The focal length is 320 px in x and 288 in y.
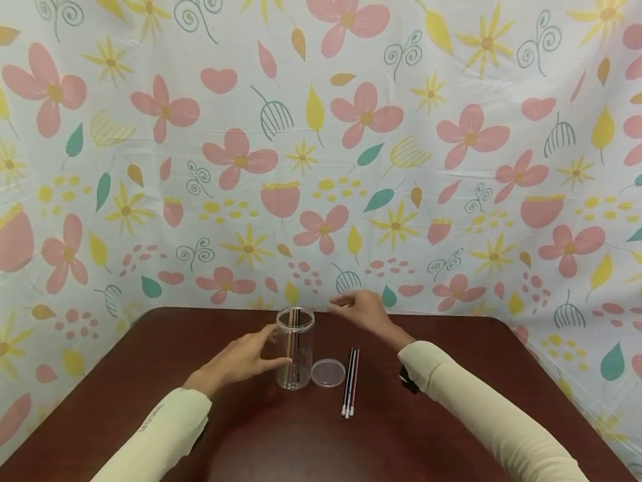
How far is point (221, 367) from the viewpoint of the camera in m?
0.538

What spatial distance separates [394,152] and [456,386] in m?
0.500

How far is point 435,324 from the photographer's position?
93.7 centimetres

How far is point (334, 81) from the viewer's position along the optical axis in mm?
624

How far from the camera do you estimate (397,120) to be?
25.30 inches

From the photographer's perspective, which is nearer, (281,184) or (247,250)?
(281,184)

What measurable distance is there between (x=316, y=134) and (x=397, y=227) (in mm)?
303

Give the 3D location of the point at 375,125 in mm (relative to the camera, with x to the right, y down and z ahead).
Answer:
(116, -270, 660)

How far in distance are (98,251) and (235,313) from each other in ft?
1.612

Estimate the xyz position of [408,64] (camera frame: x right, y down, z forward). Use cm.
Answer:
(16.7, -37.4, 59.4)

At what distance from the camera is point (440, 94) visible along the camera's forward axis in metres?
0.609

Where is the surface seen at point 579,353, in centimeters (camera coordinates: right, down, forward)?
(58.6, 28.3, 66.7)

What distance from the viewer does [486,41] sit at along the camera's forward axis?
0.572 metres

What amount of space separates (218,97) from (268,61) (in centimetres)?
12.3

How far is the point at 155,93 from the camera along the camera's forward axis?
2.190 ft

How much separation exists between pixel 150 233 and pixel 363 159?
55.6 cm

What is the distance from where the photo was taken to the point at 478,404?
15.08 inches

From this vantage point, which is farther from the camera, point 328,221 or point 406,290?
point 406,290

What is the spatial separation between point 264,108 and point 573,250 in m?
0.767

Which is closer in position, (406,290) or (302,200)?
(302,200)

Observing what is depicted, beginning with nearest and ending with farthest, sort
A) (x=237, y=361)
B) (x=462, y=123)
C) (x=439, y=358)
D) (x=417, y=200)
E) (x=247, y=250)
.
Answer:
(x=439, y=358) → (x=237, y=361) → (x=462, y=123) → (x=417, y=200) → (x=247, y=250)

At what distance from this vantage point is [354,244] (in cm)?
80.7

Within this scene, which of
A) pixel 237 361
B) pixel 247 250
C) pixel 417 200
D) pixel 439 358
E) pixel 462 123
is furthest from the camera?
pixel 247 250
